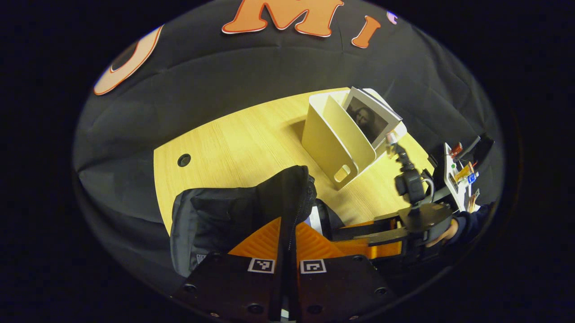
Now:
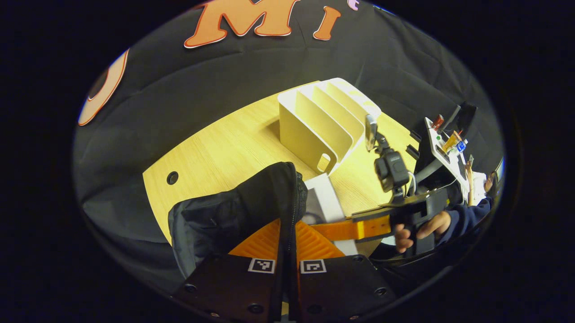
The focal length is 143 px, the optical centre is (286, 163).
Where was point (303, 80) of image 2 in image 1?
[334, 84]
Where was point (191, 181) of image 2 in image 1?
[203, 166]
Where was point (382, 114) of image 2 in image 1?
[406, 133]
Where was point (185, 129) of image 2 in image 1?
[207, 114]
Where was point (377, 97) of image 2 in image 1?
[402, 113]
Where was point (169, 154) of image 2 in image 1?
[185, 135]
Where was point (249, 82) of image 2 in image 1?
[281, 78]
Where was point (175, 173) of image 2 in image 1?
[188, 156]
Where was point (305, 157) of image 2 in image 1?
[324, 163]
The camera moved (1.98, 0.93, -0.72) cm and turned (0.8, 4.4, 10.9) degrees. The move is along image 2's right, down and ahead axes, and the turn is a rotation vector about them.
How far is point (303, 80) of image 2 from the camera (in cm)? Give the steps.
Same point in image 1: (334, 84)
Lens distortion: too large to triangulate
Depth ≈ 67.1 cm
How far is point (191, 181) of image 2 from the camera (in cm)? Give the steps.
Same point in image 1: (203, 166)
Lens distortion: too large to triangulate
Depth ≈ 41.3 cm
